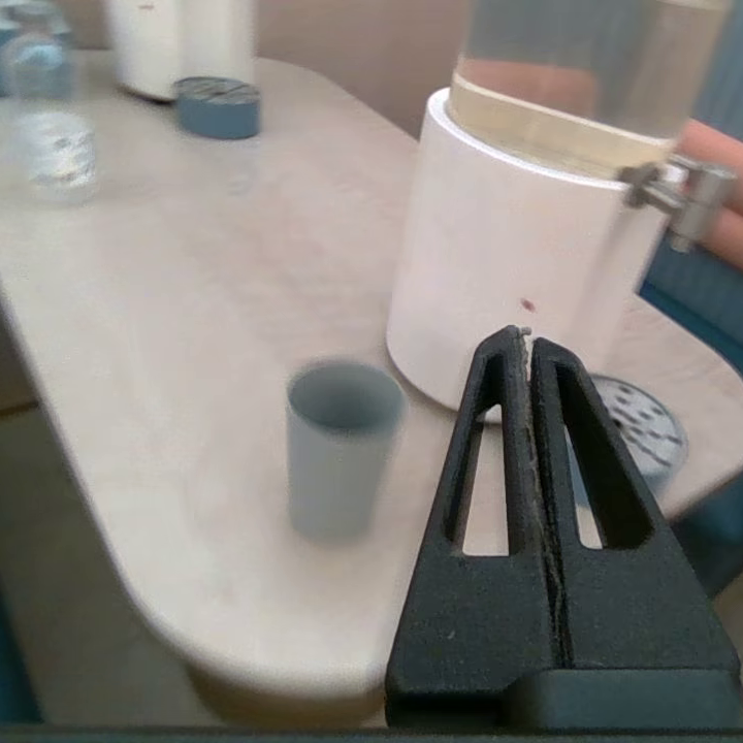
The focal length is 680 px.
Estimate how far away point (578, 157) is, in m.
0.47
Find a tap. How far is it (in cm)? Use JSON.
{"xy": [684, 197], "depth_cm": 47.8}
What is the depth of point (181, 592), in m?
0.44
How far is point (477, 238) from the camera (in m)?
0.51
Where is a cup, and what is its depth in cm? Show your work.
Position in the image: (343, 449)
Edges: (287, 451), (390, 451)
Size in the image = 390 - 287 = 103 px
True size ≈ 6.8 cm
Depth = focal length × true size / size in the image = 680 × 6.8 / 103 = 44.9 cm
